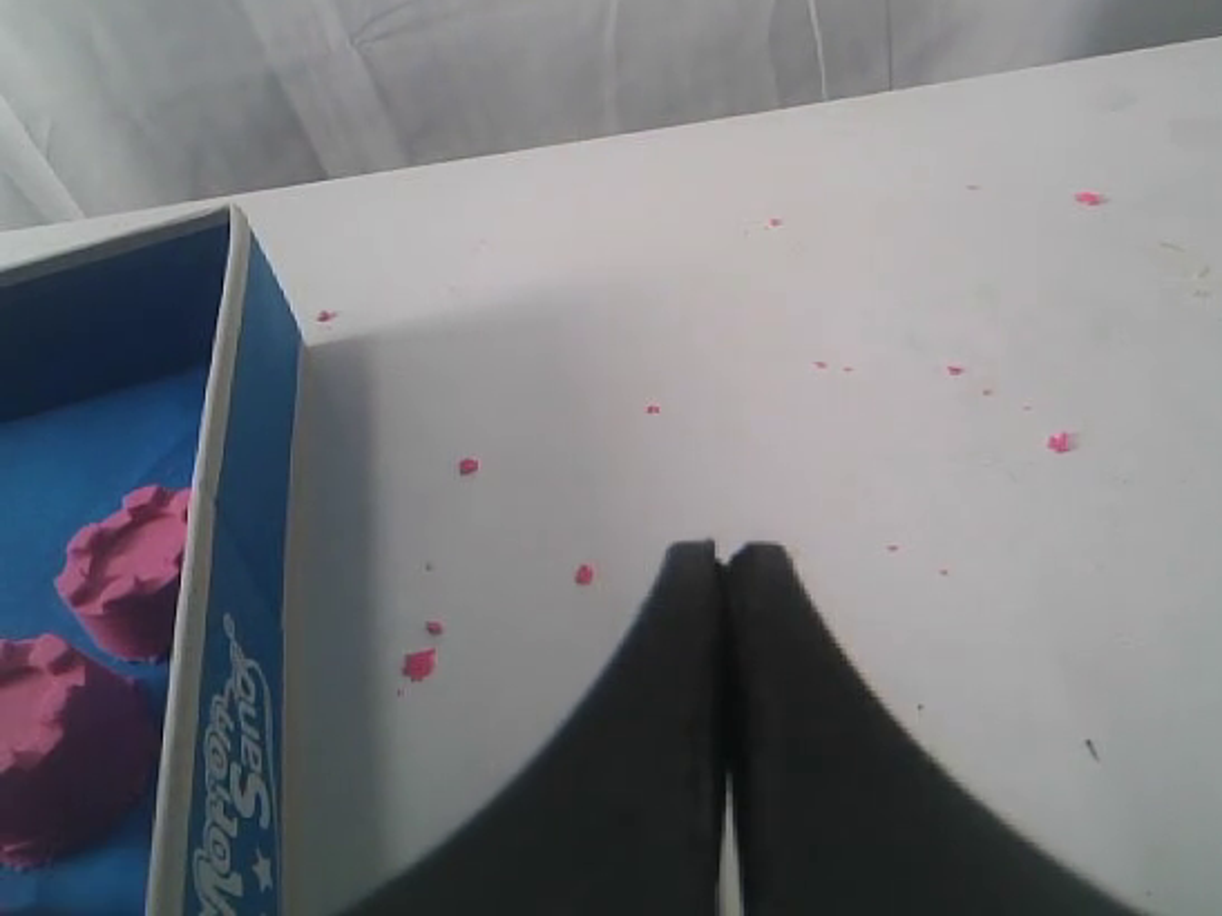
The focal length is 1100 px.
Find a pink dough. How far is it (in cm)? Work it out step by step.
Position in the image: (117, 581)
Endpoints: (108, 652), (130, 495)
Size in pixels = √((130 - 108)² + (652 - 495)²) = 159 px
Physical size ≈ 6.4 cm
Distance from the camera = focal length × physical size / size in pixels = 1100 × 6.4 / 159 = 44.3 cm
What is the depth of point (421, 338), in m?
0.573
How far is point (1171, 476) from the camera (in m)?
0.433
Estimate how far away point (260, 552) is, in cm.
41.9
